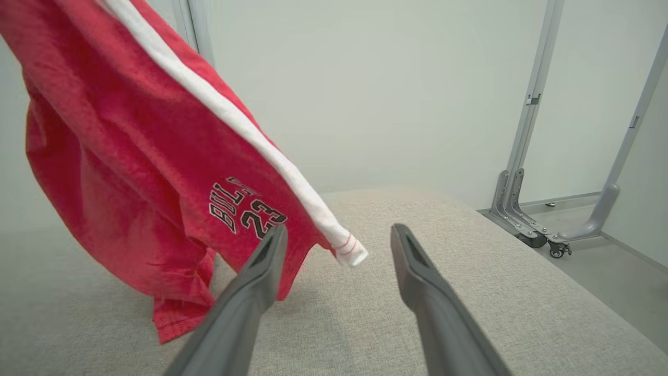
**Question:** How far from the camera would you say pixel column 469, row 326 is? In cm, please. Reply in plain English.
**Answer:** The picture puts pixel column 469, row 326 at a depth of 6.3 cm.

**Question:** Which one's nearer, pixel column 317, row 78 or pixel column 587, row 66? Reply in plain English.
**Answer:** For pixel column 317, row 78 versus pixel column 587, row 66, closer to the camera is pixel column 317, row 78.

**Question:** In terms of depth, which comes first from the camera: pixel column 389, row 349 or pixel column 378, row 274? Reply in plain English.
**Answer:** Comparing pixel column 389, row 349 with pixel column 378, row 274, the nearer to the camera is pixel column 389, row 349.

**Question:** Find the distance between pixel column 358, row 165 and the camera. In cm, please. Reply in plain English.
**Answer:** The camera sees pixel column 358, row 165 at a depth of 83.9 cm.

